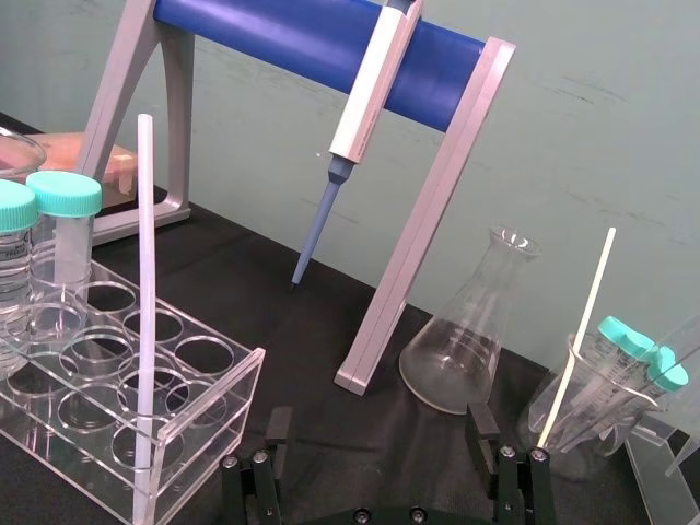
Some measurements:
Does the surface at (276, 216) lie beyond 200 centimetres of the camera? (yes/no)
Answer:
no
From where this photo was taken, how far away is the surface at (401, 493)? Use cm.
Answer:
about 27.6 centimetres
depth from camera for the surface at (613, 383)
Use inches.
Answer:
about 11.6 inches
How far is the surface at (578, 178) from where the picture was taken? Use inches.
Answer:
about 24.8 inches
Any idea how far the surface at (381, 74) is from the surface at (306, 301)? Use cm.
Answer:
about 23.4 centimetres
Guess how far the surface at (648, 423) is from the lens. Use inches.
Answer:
about 16.8 inches
